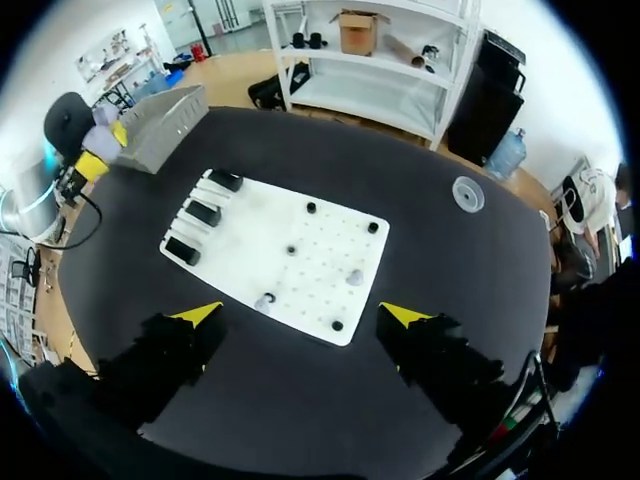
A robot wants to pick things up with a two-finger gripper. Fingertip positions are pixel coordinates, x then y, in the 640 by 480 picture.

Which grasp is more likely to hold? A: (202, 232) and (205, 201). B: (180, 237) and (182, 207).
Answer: A

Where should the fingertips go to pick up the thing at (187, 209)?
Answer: [[199, 230], [214, 203]]

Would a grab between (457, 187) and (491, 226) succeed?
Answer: No

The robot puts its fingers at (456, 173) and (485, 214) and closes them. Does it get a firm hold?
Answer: Yes

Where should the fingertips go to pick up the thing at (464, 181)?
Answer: [[455, 174], [487, 209]]

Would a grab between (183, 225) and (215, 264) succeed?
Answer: No

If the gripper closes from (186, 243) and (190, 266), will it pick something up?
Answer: No

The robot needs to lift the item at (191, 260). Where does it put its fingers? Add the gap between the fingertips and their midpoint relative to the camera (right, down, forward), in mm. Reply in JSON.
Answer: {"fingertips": [[181, 268], [195, 240]], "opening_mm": 43, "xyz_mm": [-161, 28, 253]}

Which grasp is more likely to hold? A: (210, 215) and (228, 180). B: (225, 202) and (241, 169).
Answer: B

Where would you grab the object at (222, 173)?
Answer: [[220, 194], [235, 172]]

